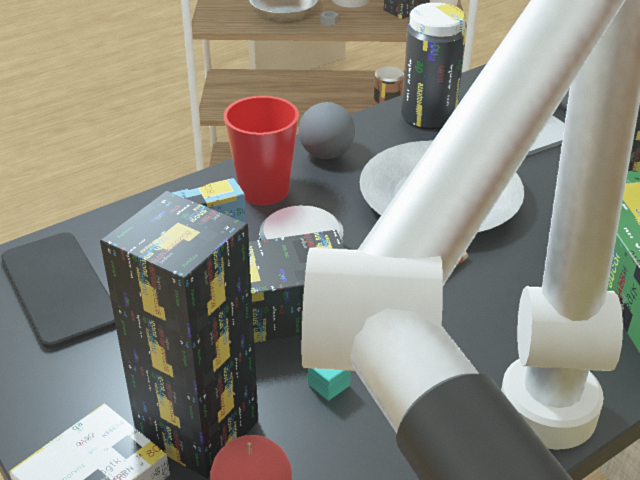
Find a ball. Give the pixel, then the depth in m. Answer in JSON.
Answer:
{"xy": [326, 130], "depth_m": 1.027}

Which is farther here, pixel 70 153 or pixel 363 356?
pixel 70 153

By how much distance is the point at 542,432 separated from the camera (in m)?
0.724

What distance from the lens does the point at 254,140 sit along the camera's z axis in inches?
36.83

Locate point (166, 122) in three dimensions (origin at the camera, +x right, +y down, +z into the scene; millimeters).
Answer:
(-471, -360, 2758)

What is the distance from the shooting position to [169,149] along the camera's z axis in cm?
263.9

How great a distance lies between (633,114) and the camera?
0.616 meters

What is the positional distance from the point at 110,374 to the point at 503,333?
1.189ft

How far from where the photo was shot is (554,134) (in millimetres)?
1108

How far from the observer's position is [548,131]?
3.653 feet

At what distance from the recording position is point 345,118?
40.83 inches

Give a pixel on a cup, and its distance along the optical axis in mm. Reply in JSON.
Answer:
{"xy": [262, 150], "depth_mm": 945}

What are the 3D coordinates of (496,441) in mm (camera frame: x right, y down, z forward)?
(74, 84, 376)

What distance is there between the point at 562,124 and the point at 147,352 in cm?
67.6

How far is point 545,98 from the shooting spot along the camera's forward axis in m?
0.504

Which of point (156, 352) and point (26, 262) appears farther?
point (26, 262)

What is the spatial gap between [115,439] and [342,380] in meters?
0.196

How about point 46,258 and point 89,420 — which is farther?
point 46,258

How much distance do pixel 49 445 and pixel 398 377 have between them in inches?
15.47
